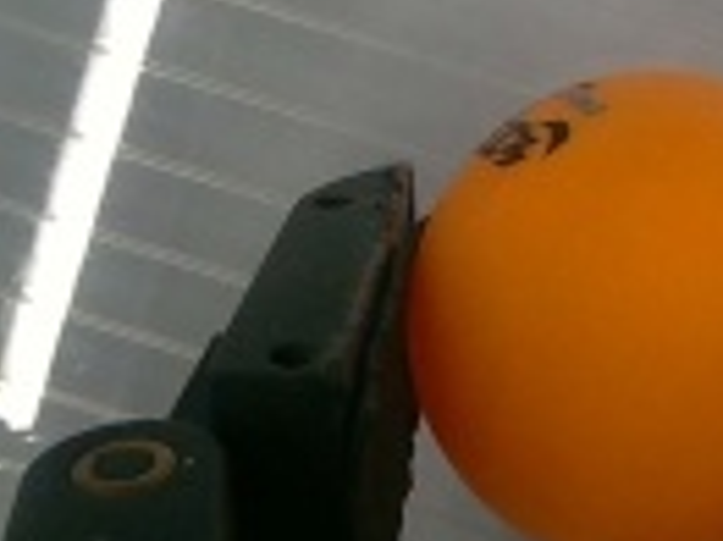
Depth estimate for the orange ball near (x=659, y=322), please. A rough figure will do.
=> Approx. 3 inches.
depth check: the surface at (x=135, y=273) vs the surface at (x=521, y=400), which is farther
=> The surface at (x=135, y=273).
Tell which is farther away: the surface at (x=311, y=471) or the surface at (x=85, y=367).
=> The surface at (x=85, y=367).
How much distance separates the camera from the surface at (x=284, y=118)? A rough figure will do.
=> Approx. 6 inches.
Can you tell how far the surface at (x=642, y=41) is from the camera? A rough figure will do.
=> Approx. 5 inches.
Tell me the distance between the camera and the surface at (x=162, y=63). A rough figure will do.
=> Approx. 6 inches.
